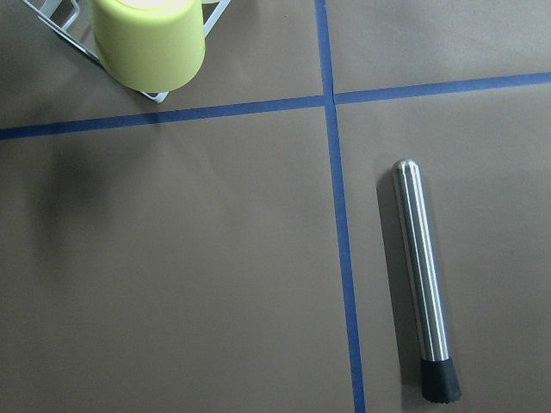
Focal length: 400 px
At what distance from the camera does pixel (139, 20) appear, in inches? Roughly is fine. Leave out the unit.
8
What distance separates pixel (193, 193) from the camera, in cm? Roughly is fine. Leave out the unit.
36
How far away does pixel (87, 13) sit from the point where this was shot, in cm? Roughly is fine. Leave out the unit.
36
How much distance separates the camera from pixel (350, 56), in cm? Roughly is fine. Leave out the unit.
36
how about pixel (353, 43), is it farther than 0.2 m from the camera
Yes.
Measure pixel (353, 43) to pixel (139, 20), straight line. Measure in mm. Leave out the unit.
211
